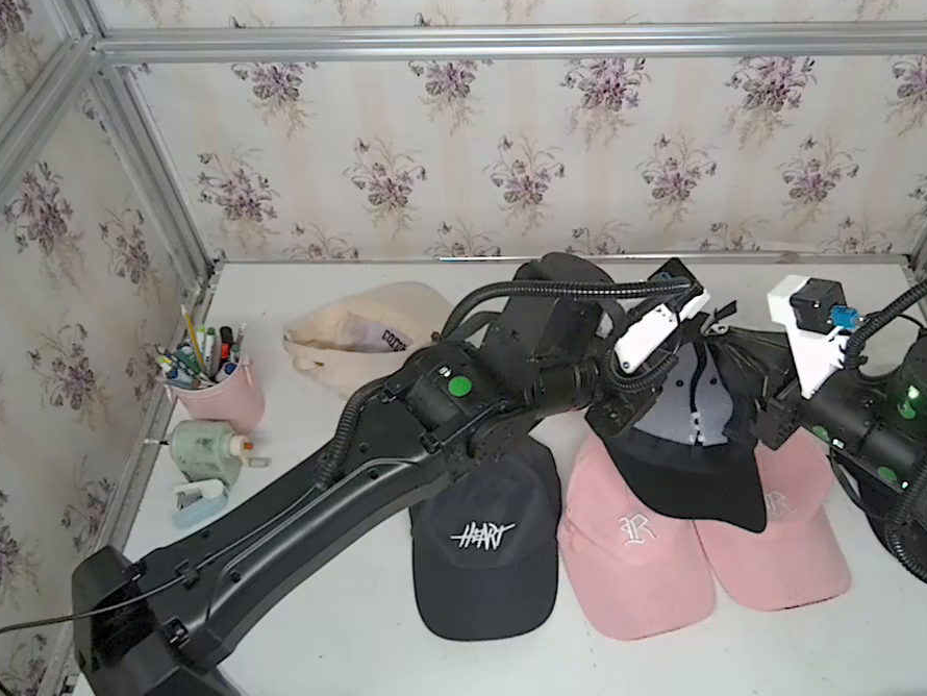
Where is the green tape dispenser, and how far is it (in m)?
(204, 450), 0.925 m
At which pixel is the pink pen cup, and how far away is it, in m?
(206, 371), 0.991 m
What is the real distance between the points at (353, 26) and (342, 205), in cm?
29.8
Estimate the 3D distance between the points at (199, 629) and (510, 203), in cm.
88.9
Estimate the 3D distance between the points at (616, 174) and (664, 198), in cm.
9.8
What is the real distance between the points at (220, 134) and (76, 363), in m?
0.37
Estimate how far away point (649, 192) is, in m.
1.20
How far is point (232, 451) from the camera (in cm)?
94.3
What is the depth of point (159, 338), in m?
1.14
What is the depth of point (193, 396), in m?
0.95
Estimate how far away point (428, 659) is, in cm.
85.0
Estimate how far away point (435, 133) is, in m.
1.12
